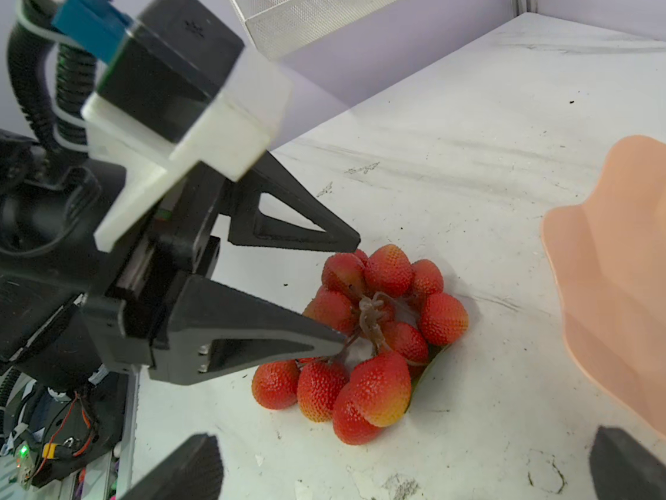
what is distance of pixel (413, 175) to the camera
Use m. 0.459 meters.
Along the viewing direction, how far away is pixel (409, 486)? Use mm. 253 millimeters.
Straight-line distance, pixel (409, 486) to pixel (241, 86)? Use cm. 23.7 centimeters.
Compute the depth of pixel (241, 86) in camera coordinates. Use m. 0.125 meters.
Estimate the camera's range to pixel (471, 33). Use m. 0.689 meters.
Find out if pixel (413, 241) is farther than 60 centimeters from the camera No.
